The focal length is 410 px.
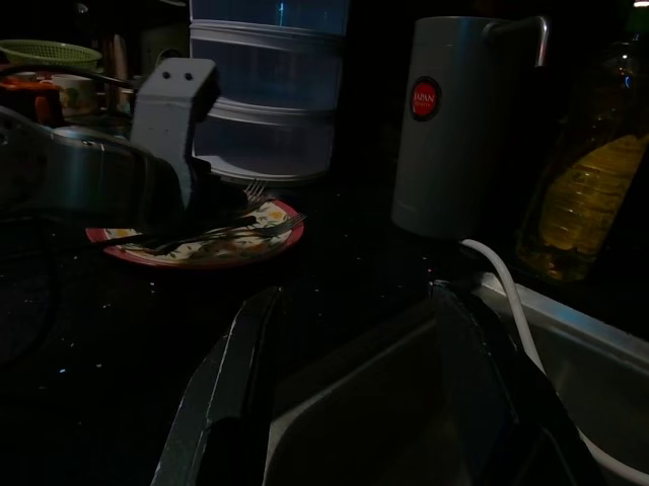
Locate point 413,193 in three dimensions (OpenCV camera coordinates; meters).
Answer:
(0.103, -0.045, 0.475)

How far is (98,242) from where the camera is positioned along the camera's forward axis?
362 mm

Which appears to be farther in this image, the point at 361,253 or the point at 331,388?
the point at 361,253

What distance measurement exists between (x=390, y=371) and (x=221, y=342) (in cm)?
30.1

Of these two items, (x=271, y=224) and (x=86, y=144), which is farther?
(x=271, y=224)

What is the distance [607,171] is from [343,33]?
37.4 cm

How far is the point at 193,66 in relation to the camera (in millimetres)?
315

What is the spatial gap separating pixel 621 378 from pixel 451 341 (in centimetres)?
38.8

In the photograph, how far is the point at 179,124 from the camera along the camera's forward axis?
298 mm

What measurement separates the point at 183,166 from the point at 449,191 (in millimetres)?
290

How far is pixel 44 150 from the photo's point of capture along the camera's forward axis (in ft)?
0.692

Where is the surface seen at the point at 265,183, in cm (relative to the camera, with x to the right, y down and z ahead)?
(-8.3, -6.8, 57.8)

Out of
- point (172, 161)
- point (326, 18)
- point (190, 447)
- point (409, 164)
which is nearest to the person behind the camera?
point (190, 447)

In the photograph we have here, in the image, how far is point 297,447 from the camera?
0.279 metres

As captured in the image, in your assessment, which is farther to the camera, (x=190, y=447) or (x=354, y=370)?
(x=354, y=370)

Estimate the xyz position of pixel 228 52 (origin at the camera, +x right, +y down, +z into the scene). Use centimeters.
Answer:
(-12.5, -23.6, 53.7)

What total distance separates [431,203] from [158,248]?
0.291m

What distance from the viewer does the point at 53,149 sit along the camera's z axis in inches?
8.42

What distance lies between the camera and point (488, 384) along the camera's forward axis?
0.075m

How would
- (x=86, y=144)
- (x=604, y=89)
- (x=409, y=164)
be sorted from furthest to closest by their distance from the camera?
(x=409, y=164) → (x=604, y=89) → (x=86, y=144)

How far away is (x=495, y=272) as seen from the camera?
46.0 centimetres

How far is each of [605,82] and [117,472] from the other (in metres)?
0.476

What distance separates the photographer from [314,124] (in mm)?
590
